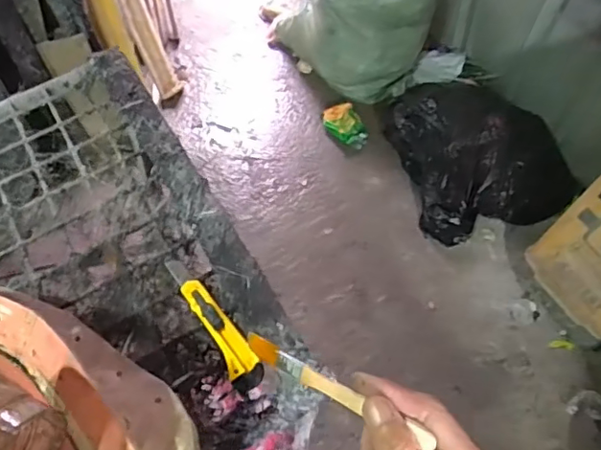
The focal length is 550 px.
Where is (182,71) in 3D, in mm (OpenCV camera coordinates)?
(-449, -585, 2058)

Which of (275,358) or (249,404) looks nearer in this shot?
(275,358)

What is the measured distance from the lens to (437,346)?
1438mm

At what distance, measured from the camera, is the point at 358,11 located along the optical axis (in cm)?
171.8

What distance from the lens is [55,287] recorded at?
26.28 inches

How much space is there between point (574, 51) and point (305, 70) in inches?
34.82

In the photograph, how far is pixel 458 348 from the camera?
1566mm

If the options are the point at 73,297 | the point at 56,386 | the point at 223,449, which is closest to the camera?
the point at 56,386

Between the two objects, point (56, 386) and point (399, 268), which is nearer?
point (56, 386)

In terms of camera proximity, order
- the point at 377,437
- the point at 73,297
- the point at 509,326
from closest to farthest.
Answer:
1. the point at 377,437
2. the point at 73,297
3. the point at 509,326

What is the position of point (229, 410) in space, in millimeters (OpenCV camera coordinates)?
(-78, 203, 595)

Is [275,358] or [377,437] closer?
[377,437]

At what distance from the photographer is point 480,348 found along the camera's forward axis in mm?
1547

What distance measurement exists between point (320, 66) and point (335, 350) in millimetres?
1017

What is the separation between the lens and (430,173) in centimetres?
178.1

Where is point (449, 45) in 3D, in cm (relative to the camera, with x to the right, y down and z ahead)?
(54.0, -65.7, 204.4)

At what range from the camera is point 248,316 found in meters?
0.637

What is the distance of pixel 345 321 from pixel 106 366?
1100 millimetres

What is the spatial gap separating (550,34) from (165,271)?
150.6 cm

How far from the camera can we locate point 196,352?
2.068 ft

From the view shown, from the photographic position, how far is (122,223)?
0.710 metres

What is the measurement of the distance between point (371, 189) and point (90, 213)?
1.196 metres

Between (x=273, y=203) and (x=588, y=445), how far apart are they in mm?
1081
